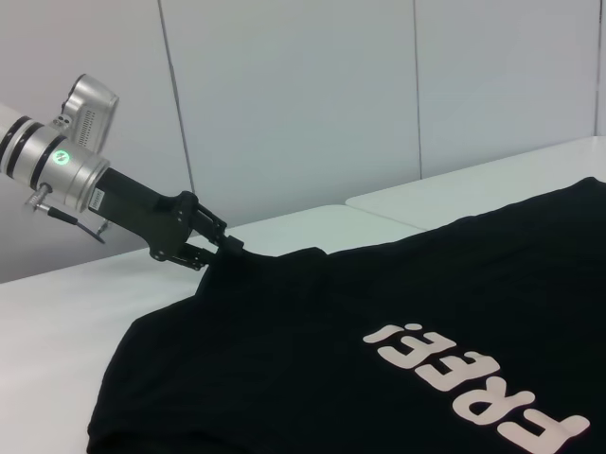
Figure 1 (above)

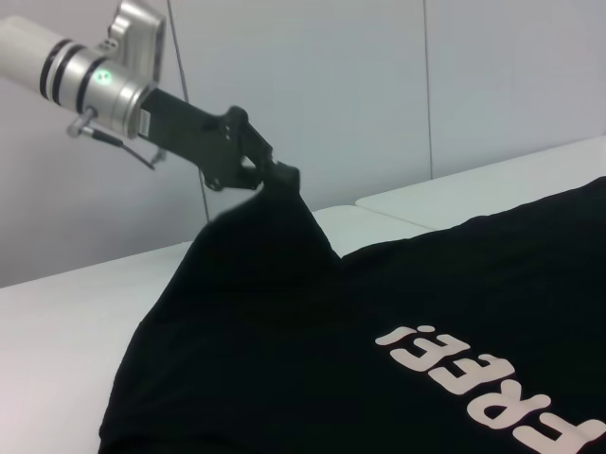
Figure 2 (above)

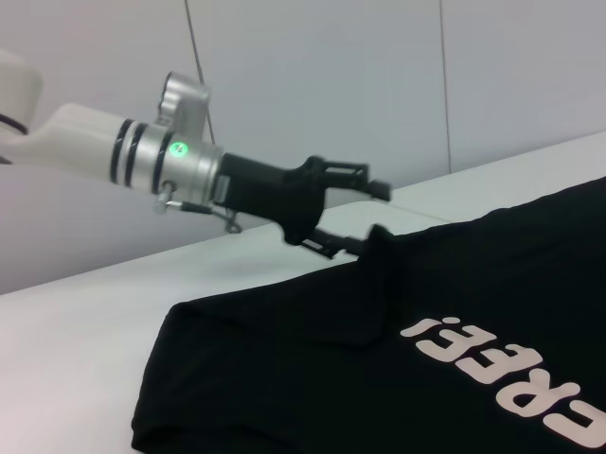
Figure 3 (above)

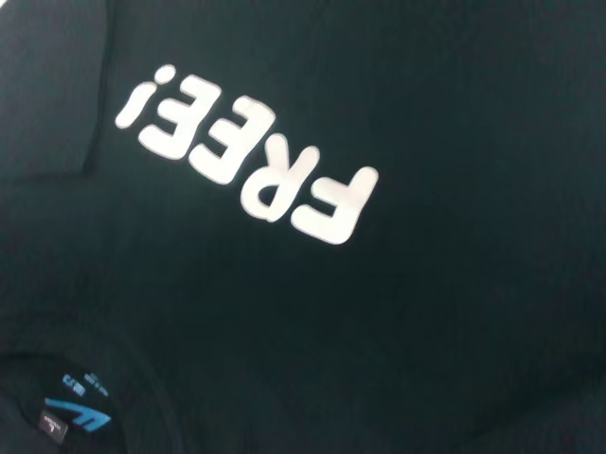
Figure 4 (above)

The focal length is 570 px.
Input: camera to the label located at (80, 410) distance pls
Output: 11.8 in.
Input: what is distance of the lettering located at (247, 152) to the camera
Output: 13.0 in.
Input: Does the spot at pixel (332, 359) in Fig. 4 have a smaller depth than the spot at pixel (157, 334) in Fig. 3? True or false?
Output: True.
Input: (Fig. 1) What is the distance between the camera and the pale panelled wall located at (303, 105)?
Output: 34.8 in.
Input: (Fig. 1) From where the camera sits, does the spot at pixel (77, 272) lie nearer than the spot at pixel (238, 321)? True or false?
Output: False.
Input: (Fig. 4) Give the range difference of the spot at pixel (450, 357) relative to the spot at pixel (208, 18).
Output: -4.3 in.
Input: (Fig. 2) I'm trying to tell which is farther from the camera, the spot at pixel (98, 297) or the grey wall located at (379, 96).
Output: The grey wall located at (379, 96).
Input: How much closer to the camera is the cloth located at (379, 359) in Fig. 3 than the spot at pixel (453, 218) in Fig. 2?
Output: 12.9 in.
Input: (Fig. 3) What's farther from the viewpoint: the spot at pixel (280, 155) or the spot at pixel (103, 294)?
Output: The spot at pixel (280, 155).
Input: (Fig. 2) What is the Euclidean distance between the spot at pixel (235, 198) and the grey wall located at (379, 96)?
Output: 11.1 in.
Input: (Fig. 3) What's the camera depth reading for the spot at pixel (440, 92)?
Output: 37.2 in.
